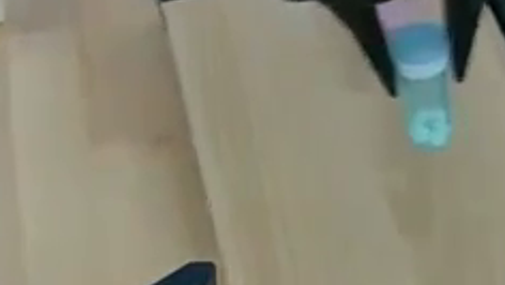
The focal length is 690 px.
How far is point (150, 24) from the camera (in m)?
0.481
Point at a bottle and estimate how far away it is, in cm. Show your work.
Position in the image: (426, 99)
Endpoints: (396, 90), (451, 80)
Span in pixels = √((451 − 396)² + (90 − 80)²) = 56 px
Physical span ≈ 2.4 cm
Distance = focal length × physical span ÷ span in pixels = 690 × 2.4 ÷ 56 = 29.6 cm
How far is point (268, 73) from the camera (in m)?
0.411
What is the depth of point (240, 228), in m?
0.368
